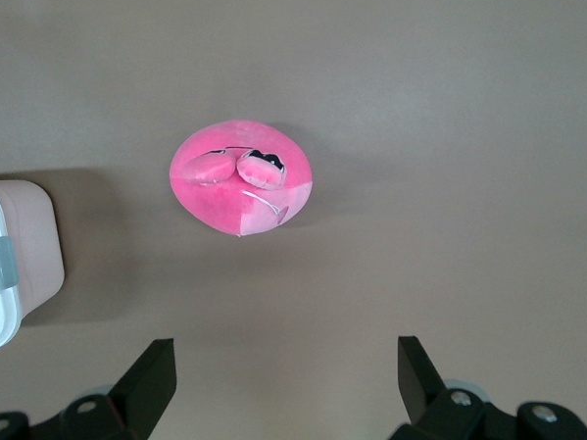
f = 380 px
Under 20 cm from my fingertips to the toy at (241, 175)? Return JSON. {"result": false}
